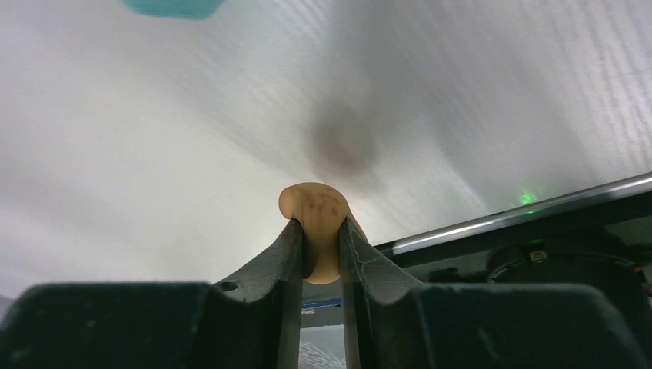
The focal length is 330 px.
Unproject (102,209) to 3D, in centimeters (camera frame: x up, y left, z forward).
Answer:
(-1.8, 16.6, 24.7)

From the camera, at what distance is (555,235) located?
0.518 feet

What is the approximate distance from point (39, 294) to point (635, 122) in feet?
0.52

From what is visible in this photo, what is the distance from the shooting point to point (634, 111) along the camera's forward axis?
0.11 m

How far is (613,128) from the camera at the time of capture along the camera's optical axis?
0.12 metres

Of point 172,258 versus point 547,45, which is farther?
point 172,258

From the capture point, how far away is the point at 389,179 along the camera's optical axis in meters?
0.16

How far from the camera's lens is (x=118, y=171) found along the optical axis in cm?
19.9

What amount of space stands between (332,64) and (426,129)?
0.04 m

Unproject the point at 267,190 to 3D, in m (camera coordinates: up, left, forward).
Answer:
(-0.003, 0.031, 0.185)

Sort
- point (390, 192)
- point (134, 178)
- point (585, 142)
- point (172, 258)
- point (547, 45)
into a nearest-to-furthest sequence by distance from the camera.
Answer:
point (547, 45) → point (585, 142) → point (390, 192) → point (134, 178) → point (172, 258)

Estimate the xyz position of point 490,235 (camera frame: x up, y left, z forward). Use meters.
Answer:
(-0.027, -0.091, 0.181)

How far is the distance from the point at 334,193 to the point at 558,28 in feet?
0.29

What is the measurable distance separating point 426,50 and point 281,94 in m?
0.06

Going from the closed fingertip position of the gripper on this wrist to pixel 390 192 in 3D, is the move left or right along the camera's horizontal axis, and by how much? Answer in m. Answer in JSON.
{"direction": "right", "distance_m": 0.035}

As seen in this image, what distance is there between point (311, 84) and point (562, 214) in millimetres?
135

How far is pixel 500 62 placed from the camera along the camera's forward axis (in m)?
0.10

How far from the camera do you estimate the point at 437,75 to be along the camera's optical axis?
112 millimetres

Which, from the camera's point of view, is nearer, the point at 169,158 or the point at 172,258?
the point at 169,158

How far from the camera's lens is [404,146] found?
140 mm

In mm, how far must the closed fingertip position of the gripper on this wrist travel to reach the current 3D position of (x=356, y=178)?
30

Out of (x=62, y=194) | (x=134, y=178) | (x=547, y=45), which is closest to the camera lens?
(x=547, y=45)

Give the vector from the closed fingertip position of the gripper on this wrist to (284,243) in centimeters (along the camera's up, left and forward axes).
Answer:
(-0.2, 1.1, -4.1)

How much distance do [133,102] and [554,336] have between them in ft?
0.55

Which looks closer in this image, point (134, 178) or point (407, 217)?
point (407, 217)

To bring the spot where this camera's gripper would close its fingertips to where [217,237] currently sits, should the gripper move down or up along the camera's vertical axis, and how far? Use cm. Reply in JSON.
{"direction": "down", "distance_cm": 2.3}

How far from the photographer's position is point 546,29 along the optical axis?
0.09m
